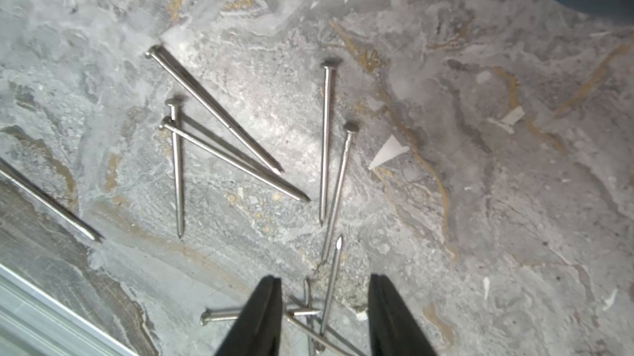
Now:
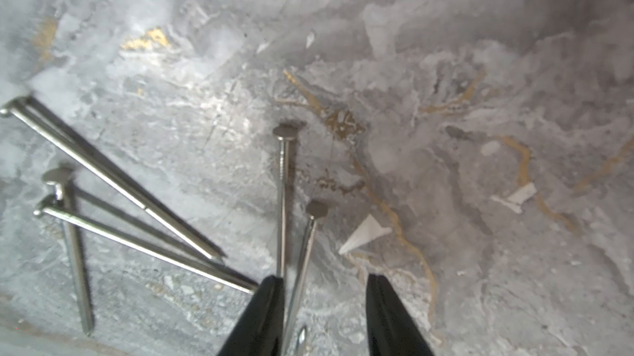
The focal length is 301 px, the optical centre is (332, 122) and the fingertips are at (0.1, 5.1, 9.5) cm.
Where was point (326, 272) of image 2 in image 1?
[358, 186]
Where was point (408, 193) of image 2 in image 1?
[421, 116]
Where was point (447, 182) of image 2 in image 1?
[451, 106]
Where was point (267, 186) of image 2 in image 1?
[315, 111]
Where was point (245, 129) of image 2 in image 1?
[301, 66]
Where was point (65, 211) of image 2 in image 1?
[176, 128]
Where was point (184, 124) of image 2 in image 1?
[259, 63]
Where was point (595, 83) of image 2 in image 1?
[563, 21]
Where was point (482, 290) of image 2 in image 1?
[486, 205]
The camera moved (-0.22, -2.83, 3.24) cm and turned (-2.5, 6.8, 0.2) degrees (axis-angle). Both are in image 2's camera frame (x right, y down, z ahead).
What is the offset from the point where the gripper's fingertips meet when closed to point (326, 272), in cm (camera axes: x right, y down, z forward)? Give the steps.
Same point in image 1: (358, 186)
Lens distortion: small
Corrected for the turn = (358, 186) rotated by (2.5, -6.8, -0.2) degrees = (322, 172)
Disparity in y = 172 − 272 = -100 px
Pixels from centre = 172 − 122 = 50 px
Depth = (focal length × move down − pixels from centre × move ahead) ÷ disparity = (301 × (-2.83) − 50 × 3.24) ÷ (-100) = (-851.83 − 162) ÷ (-100) = -1013.83 ÷ (-100) = 10.1 cm
Right of the camera ≈ -0.2 cm
Down from the camera ≈ 4.7 cm
From the fingertips = (right, down, depth) − fingertips = (-0.2, 4.7, 10.1) − (0.1, 5.1, 9.5) = (-0.3, -0.4, 0.6) cm
Would closing now pinch that exact spot? maybe
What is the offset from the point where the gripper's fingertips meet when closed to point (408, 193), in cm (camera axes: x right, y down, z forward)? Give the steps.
Same point in image 1: (421, 116)
Lens distortion: small
Corrected for the turn = (421, 116) rotated by (2.5, -6.8, -0.2) degrees = (383, 103)
Disparity in y = 103 − 193 = -90 px
Pixels from centre = 103 − 122 = -19 px
Depth = (focal length × move down − pixels from centre × move ahead) ÷ disparity = (301 × (-2.83) − (-19) × 3.24) ÷ (-90) = (-851.83 − (-61.56)) ÷ (-90) = -790.27 ÷ (-90) = 8.8 cm
Right of the camera ≈ 2.2 cm
Down from the camera ≈ 1.9 cm
From the fingertips = (right, down, depth) − fingertips = (2.2, 1.9, 8.8) − (0.1, 5.1, 9.5) = (2.1, -3.2, -0.7) cm
Would closing now pinch that exact spot? no
